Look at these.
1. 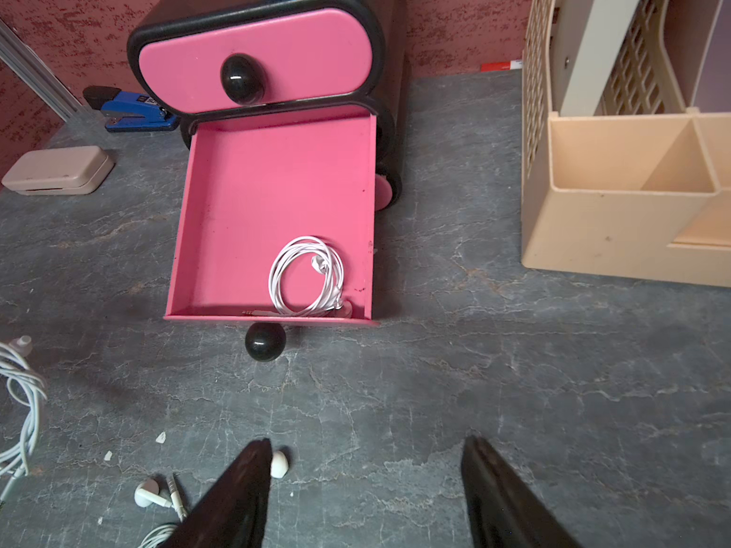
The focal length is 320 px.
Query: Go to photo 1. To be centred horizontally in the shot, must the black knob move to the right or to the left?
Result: right
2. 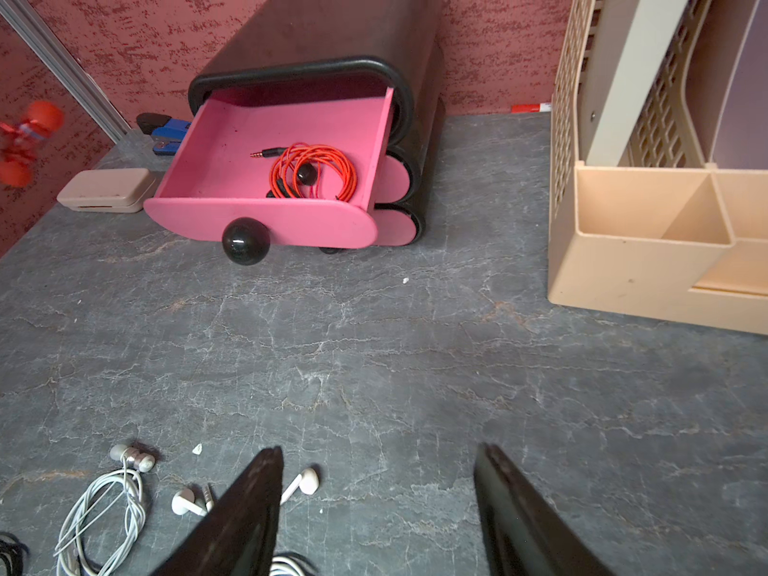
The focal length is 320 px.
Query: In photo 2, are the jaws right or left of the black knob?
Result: right
